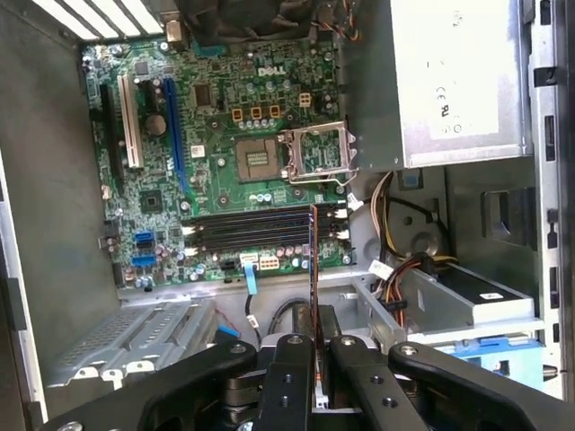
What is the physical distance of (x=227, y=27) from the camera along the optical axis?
27.1 centimetres

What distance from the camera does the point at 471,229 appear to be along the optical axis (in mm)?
327

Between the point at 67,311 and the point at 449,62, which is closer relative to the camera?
the point at 449,62

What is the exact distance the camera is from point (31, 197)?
0.848 feet

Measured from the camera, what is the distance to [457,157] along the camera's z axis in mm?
219

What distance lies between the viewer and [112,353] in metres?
0.258

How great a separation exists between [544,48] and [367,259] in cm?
23.5

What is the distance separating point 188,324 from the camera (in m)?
0.306

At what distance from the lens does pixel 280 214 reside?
357 millimetres

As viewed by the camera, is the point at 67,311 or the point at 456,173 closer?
the point at 67,311

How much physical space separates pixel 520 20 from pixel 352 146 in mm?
156

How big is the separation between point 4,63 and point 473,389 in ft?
1.083

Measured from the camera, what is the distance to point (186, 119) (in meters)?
0.351

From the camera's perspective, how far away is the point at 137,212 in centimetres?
35.8

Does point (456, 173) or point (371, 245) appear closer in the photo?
point (456, 173)

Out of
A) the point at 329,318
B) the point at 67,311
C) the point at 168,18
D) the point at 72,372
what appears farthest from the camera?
the point at 168,18

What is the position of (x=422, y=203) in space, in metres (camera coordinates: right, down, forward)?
(0.143, -0.017, 0.377)

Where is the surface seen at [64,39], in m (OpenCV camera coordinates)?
(-0.204, -0.165, 0.320)

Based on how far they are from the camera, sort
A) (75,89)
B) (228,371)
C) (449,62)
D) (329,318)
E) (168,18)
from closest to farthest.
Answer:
1. (228,371)
2. (329,318)
3. (449,62)
4. (168,18)
5. (75,89)

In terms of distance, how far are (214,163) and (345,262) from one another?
0.168m

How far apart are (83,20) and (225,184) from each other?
0.186 m

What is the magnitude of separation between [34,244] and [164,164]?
138 millimetres

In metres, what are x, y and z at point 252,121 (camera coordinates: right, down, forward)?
(-0.036, -0.098, 0.353)
